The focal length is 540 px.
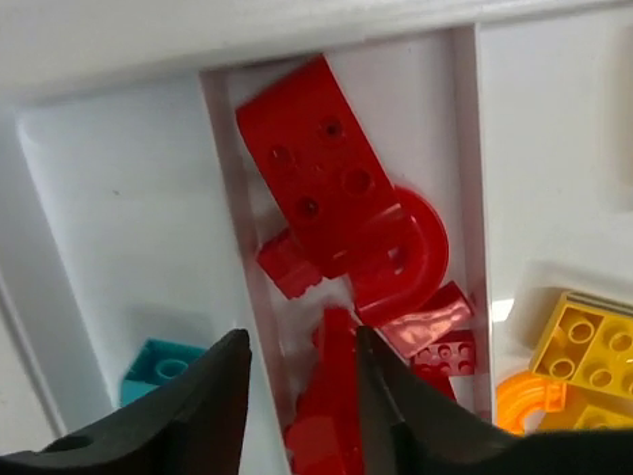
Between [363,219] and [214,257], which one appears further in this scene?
[214,257]

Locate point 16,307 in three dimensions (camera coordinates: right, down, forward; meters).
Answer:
(-0.102, 0.024, 0.181)

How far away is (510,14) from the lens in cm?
17.7

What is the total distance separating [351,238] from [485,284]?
0.058 metres

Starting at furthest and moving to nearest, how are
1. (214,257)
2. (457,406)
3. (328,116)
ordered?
(214,257)
(328,116)
(457,406)

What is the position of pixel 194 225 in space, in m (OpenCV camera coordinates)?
(-0.046, -0.004, 0.204)

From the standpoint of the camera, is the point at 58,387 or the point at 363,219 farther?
the point at 58,387

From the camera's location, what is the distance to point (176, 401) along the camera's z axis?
0.301ft

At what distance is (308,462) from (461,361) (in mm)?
71

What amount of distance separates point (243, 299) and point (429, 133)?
0.312ft

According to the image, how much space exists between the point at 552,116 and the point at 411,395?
13.4 cm

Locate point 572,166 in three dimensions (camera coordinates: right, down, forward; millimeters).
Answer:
(92, -25, 192)

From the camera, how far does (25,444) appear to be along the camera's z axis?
252 mm

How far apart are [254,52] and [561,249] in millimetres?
133

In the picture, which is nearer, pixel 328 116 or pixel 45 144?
pixel 328 116

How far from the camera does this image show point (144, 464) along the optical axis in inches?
2.47

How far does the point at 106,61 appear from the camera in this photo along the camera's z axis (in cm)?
19.0

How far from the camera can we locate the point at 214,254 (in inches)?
8.18

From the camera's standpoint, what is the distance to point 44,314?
19.5 centimetres

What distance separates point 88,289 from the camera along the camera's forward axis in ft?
0.704

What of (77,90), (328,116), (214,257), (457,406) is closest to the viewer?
(457,406)

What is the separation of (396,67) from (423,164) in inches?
1.38

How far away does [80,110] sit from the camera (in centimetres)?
19.2
